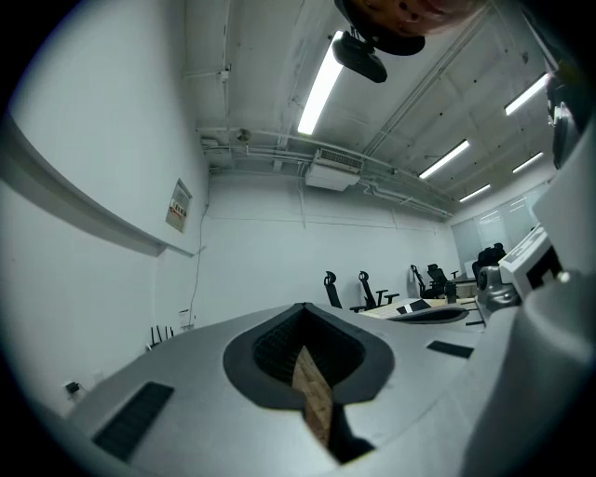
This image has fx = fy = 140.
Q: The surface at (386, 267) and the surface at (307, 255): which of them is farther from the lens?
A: surface at (386, 267)
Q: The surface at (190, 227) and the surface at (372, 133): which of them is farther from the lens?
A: surface at (372, 133)
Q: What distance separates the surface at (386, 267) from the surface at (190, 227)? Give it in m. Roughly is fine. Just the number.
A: 3.5
